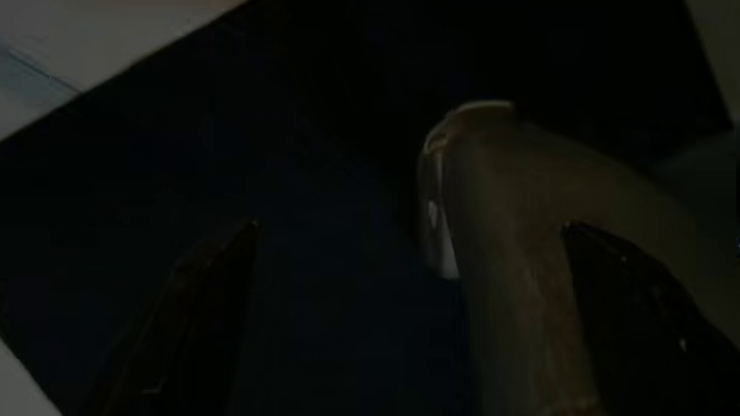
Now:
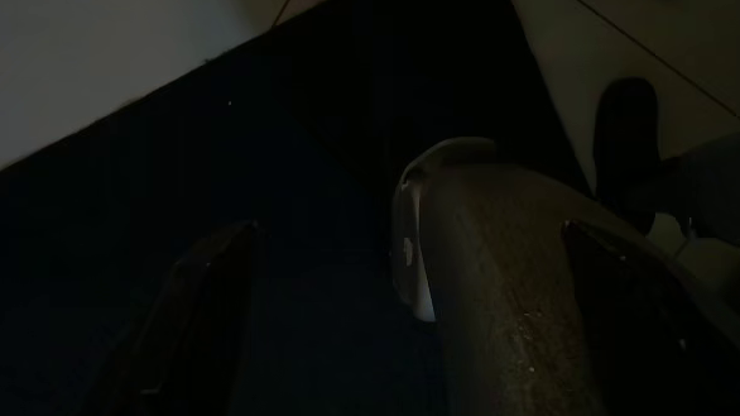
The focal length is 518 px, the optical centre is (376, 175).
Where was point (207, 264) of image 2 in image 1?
on the gripper
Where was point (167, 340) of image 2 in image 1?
on the gripper
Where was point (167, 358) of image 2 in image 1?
on the gripper
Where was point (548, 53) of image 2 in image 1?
out of view
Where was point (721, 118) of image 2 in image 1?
out of view
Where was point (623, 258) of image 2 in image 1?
on the gripper
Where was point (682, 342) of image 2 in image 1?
on the gripper
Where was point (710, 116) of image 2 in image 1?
out of view
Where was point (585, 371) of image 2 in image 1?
on the gripper
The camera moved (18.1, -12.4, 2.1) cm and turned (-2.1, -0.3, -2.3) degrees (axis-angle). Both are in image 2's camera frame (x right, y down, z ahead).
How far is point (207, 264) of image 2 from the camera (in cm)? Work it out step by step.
Same point in image 1: it moves with the camera, so can't triangulate
Estimated depth ~ 8.6 cm
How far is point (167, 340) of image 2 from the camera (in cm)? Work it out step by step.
Same point in image 1: it moves with the camera, so can't triangulate
Estimated depth ~ 7.2 cm
